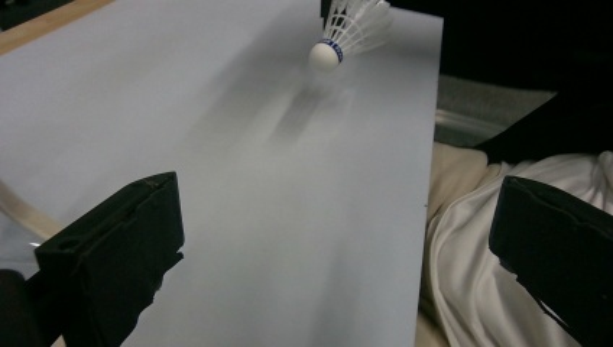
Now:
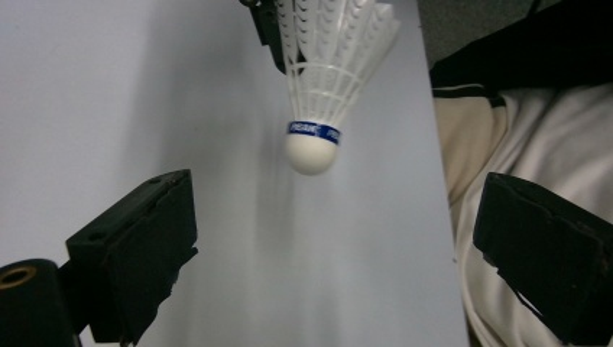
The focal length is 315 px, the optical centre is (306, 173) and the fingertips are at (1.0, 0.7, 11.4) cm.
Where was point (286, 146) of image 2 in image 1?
[312, 49]
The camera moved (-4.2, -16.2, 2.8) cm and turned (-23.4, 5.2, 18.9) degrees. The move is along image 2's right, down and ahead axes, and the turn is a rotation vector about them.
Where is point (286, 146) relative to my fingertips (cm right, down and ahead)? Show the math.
Match in image 1: (312, 49)
Lens distortion: small
Without the rotation = (312, 49) rotated by (23.4, -5.2, -18.9) degrees = (201, -128)
Shift in y = -128 - 146 = -274 px
Pixels from centre = -128 - 173 = -301 px
Depth = (focal length * move down - pixels from centre * move ahead) / shift = (315 * (-16.2) - (-301) * 2.8) / (-274) = (-5103 - (-842.8)) / (-274) = -4260.2 / (-274) = 15.5 cm
Right of the camera = (x - centre x) * depth / focal length = (286 - 306) * 15.5 / 315 = -1.0 cm
Down from the camera = (y - centre y) * depth / focal length = (146 - 173) * 15.5 / 315 = -1.3 cm
Offset = (right, down, depth) - fingertips = (-1.0, -1.3, 15.5) - (1.0, 0.7, 11.4) = (-2.0, -2.0, 4.1) cm
Between the fingers? no
